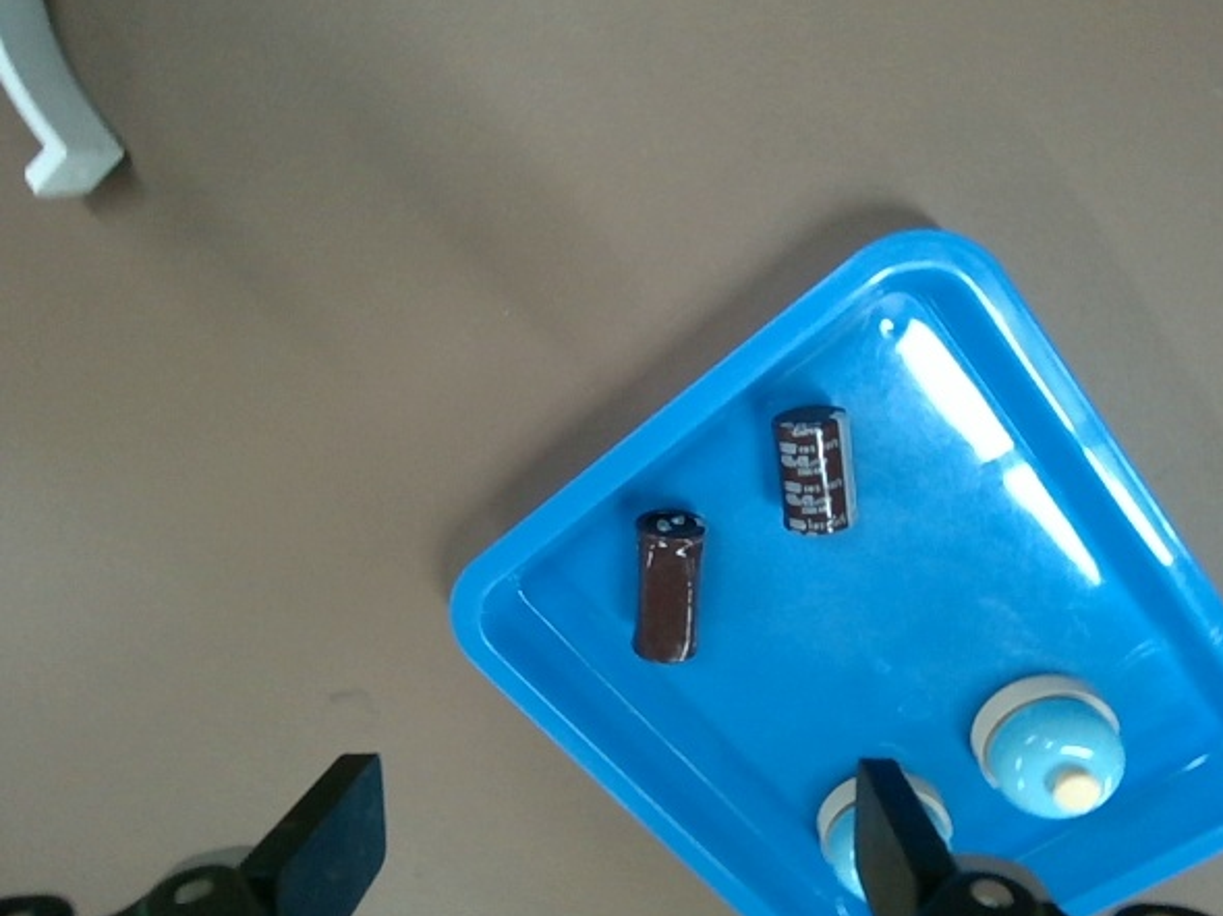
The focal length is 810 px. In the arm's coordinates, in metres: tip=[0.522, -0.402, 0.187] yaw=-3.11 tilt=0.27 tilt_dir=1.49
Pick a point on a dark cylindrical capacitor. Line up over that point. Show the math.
Dark cylindrical capacitor: pixel (670, 535)
Going straight down, the gripper lands at: (657, 487)
Gap right in the picture ≈ 0.007 m
Gap up in the picture ≈ -0.011 m
Picture right, in the arm's axes = (cos(yaw), sin(yaw)) = (cos(-3.11), sin(-3.11)) = (-1.000, -0.032)
Picture up, in the arm's axes = (-sin(yaw), cos(yaw)) = (0.032, -1.000)
Move = gap right × picture right + gap up × picture up = 0.007 × (-1.000, -0.032) + (-0.011) × (0.032, -1.000) = (-0.007, 0.011) m
Target = tip + move = (0.522, -0.402) + (-0.007, 0.011) = (0.515, -0.391) m
Length of the move = √((-0.007)² + 0.011²) = 0.013 m
Already lined up (within 0.02 m)? 0.013 < 0.02, so yes
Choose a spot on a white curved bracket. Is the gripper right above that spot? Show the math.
White curved bracket: pixel (79, 152)
Going straight down, the gripper lands at: (657, 487)
Gap right in the picture ≈ -0.200 m
Gap up in the picture ≈ 0.135 m
Picture right, in the arm's axes = (cos(yaw), sin(yaw)) = (cos(-3.11), sin(-3.11)) = (-1.000, -0.032)
Picture up, in the arm's axes = (-sin(yaw), cos(yaw)) = (0.032, -1.000)
Move = gap right × picture right + gap up × picture up = -0.200 × (-1.000, -0.032) + 0.135 × (0.032, -1.000) = (0.204, -0.129) m
Target = tip + move = (0.522, -0.402) + (0.204, -0.129) = (0.726, -0.531) m
Length of the move = √(0.204² + (-0.129)²) = 0.241 m
Lined up (within 0.02 m)? 0.241 ≥ 0.02, so no
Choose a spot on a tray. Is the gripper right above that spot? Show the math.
Tray: pixel (1006, 552)
Going straight down, the gripper lands at: (657, 487)
Gap right in the picture ≈ 0.150 m
Gap up in the picture ≈ -0.031 m
Picture right, in the arm's axes = (cos(yaw), sin(yaw)) = (cos(-3.11), sin(-3.11)) = (-1.000, -0.032)
Picture up, in the arm's axes = (-sin(yaw), cos(yaw)) = (0.032, -1.000)
Move = gap right × picture right + gap up × picture up = 0.150 × (-1.000, -0.032) + (-0.031) × (0.032, -1.000) = (-0.151, 0.026) m
Target = tip + move = (0.522, -0.402) + (-0.151, 0.026) = (0.371, -0.376) m
Length of the move = √((-0.151)² + 0.026²) = 0.153 m
Lined up (within 0.02 m)? 0.153 ≥ 0.02, so no
